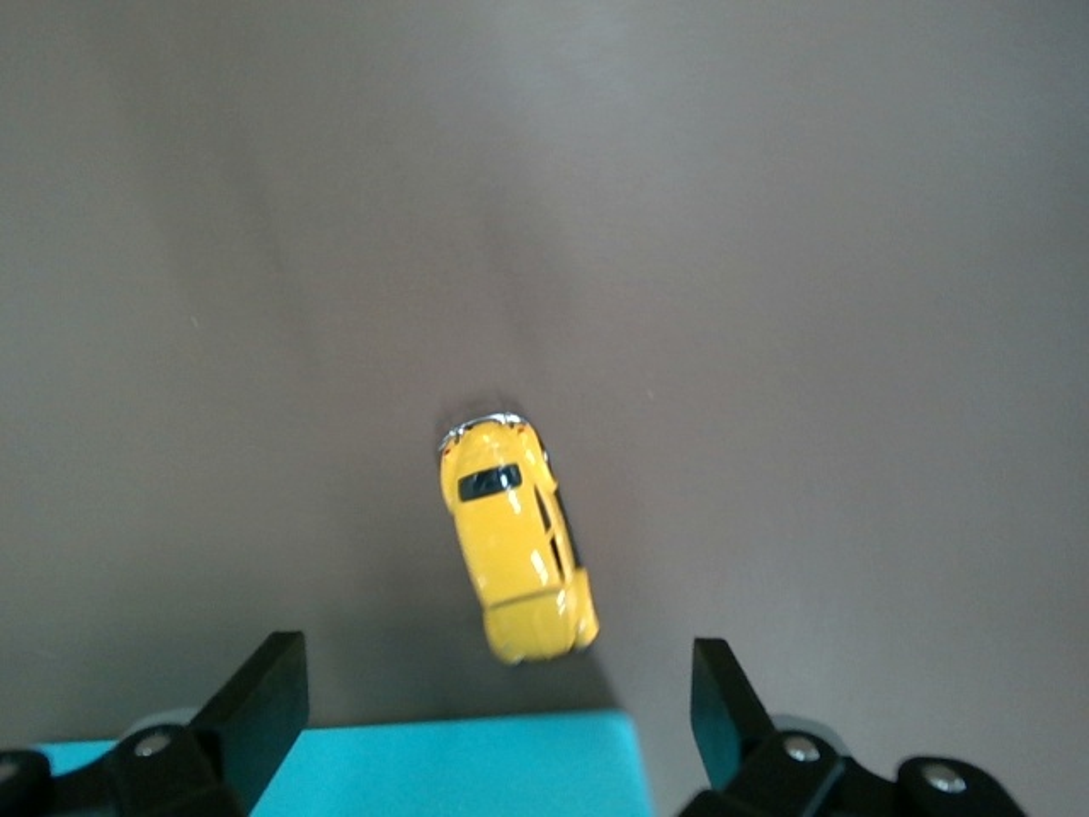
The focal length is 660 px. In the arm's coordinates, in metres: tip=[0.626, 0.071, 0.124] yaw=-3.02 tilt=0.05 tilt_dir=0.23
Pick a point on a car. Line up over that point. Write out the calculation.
Car: at (516, 542)
Going straight down, the gripper lands at: (532, 531)
Gap right in the picture: about -0.007 m
Gap up in the picture: about -0.004 m
Picture right, in the arm's axes = (cos(yaw), sin(yaw)) = (cos(-3.02), sin(-3.02)) = (-0.993, -0.121)
Picture up, in the arm's axes = (-sin(yaw), cos(yaw)) = (0.121, -0.993)
Move = gap right * picture right + gap up * picture up = -0.007 * (-0.993, -0.121) + (-0.004) * (0.121, -0.993) = (0.006, 0.005) m
Target = tip + move = (0.626, 0.071) + (0.006, 0.005) = (0.632, 0.076) m
Length of the move = sqrt(0.006^2 + 0.005^2) = 0.008 m
Lined up before the move (within 0.02 m)? 0.008 < 0.02, so yes
